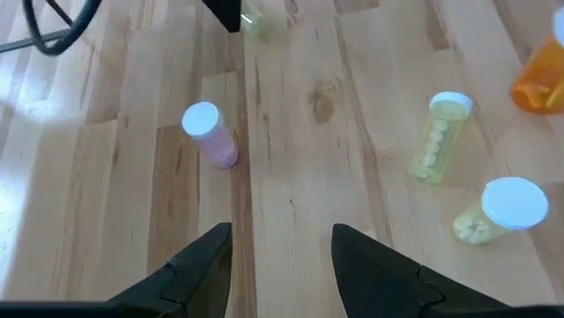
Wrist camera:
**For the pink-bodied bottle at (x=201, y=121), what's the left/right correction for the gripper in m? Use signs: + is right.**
-0.049

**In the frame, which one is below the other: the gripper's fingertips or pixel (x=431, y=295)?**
pixel (x=431, y=295)

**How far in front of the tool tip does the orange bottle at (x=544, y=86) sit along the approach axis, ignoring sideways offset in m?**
0.131

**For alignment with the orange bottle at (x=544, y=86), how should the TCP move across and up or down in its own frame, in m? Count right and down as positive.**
(0.183, -0.042)

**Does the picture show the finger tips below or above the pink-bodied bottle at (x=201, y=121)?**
below

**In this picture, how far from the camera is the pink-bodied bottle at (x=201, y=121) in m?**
0.218

